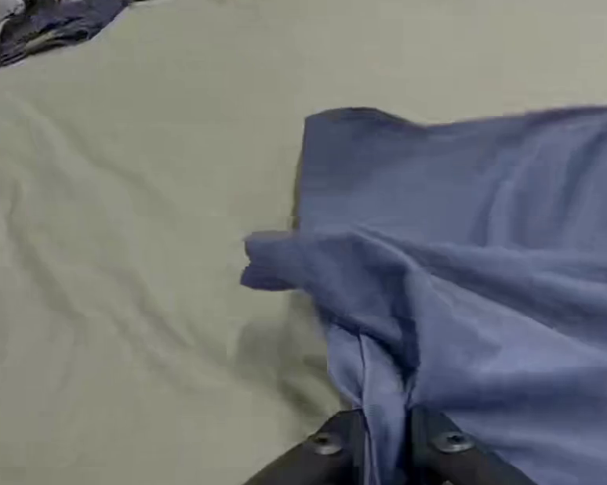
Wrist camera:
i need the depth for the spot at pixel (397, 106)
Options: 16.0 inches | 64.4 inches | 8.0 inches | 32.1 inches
16.0 inches
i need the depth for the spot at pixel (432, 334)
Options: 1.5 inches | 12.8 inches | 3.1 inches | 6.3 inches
6.3 inches
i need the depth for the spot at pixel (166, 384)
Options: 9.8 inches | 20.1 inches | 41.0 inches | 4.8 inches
9.8 inches
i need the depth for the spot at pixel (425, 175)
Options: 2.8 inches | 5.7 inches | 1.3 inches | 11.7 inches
11.7 inches
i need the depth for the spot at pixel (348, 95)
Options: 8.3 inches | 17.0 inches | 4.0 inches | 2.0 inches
17.0 inches
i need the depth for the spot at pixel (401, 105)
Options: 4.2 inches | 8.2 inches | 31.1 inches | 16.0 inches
16.0 inches
